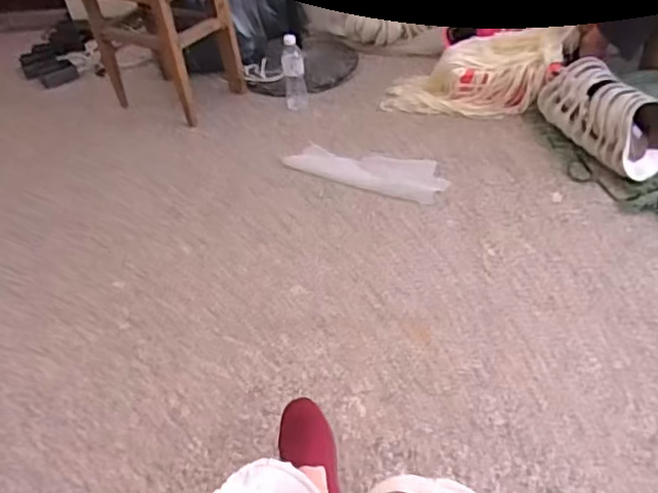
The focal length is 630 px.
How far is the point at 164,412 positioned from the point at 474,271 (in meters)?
0.64

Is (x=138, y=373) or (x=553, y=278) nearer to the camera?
(x=138, y=373)

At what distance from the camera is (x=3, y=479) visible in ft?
3.18

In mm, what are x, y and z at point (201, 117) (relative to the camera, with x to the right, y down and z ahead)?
(-365, -369, 1777)

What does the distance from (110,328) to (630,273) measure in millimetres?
1003

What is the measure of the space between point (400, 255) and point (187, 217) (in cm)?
50.9

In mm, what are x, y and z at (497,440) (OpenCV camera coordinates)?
(261, 300, 972)

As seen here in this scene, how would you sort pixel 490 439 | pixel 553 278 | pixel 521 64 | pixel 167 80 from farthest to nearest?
pixel 167 80 → pixel 521 64 → pixel 553 278 → pixel 490 439

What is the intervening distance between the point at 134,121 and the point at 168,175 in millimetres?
355

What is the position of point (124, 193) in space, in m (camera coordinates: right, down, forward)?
(-0.502, -0.129, 1.526)

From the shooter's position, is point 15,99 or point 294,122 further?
point 15,99

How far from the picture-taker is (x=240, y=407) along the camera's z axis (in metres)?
1.05

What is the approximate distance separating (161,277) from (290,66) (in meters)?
0.74

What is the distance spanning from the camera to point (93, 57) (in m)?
2.09

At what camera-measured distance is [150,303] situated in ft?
4.07

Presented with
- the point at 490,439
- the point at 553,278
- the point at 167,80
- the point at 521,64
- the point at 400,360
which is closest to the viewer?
the point at 490,439

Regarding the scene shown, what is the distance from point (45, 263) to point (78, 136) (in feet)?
1.98

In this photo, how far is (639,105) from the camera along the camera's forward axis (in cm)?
142.3

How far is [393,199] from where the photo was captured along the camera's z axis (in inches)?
57.00

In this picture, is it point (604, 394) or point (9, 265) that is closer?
point (604, 394)

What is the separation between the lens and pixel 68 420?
3.401 feet

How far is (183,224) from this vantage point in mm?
1434

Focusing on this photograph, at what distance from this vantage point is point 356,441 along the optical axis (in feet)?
3.25
